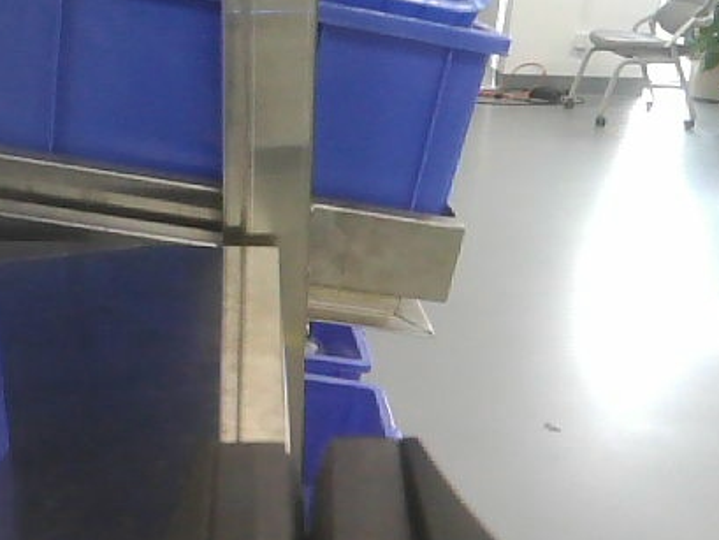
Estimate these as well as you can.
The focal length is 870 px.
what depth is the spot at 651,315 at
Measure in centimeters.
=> 235.6
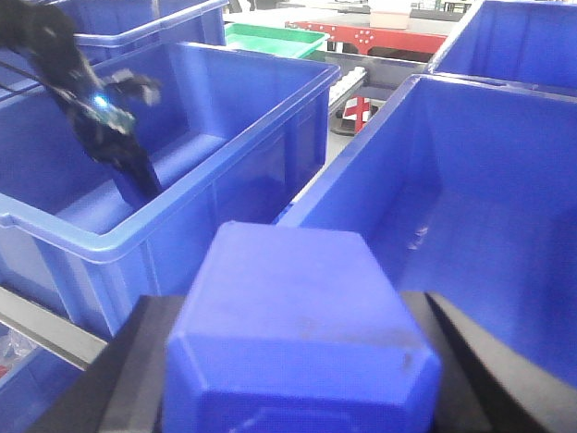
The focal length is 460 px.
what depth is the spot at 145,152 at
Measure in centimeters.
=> 60.2
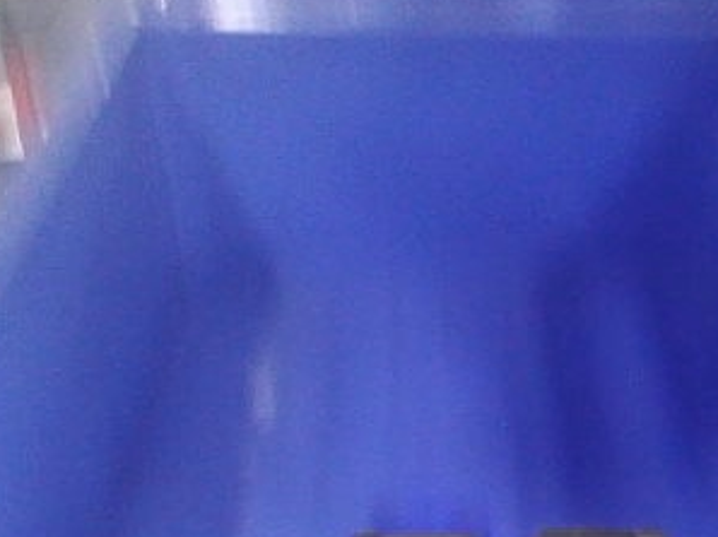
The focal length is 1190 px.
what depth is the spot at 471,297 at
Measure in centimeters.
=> 69.5
